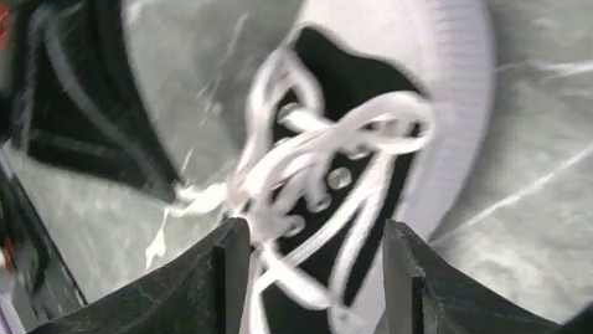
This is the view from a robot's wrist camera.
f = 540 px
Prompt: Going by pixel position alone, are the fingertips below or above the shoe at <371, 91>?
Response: The fingertips appear below the shoe at <371, 91> in the image.

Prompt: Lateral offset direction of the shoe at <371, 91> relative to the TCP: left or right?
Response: Right, as far as I can tell.

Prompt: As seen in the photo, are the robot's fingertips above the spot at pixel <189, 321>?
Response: Yes.

